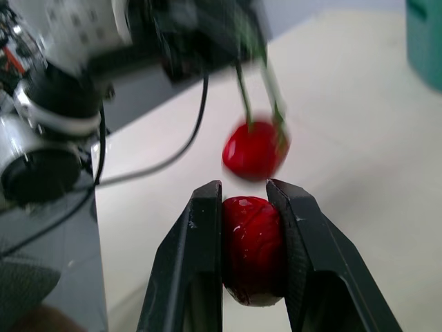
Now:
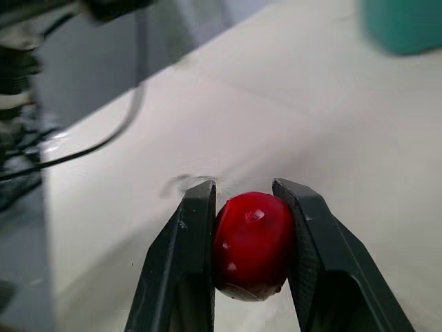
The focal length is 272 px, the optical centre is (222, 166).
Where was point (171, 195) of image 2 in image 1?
hidden
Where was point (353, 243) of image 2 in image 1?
on the gripper
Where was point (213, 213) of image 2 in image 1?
on the gripper
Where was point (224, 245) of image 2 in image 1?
on the gripper
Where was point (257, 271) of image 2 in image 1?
on the gripper
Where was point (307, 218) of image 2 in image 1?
on the gripper
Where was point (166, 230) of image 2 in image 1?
on the gripper
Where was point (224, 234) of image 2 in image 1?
on the gripper
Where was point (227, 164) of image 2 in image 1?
hidden
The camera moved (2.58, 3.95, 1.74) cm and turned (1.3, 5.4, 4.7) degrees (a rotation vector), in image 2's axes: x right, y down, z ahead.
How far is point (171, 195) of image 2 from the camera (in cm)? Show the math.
Same point in image 1: hidden, so can't triangulate
Estimated depth ~ 34.8 cm
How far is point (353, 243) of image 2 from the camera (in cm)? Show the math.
Same point in image 1: it moves with the camera, so can't triangulate
Estimated depth ~ 6.2 cm
